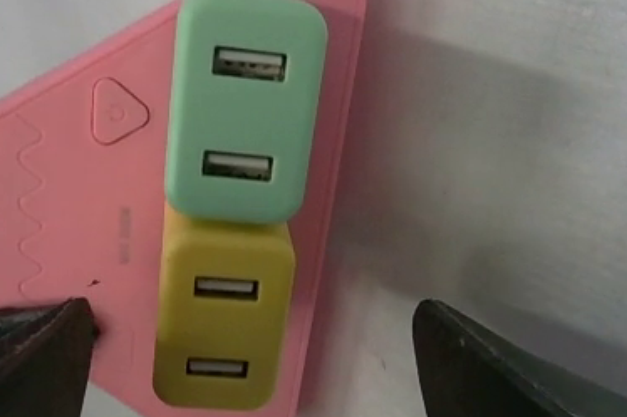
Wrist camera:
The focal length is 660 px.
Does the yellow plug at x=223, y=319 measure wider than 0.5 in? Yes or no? yes
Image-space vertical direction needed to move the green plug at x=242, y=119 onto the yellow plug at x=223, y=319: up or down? down
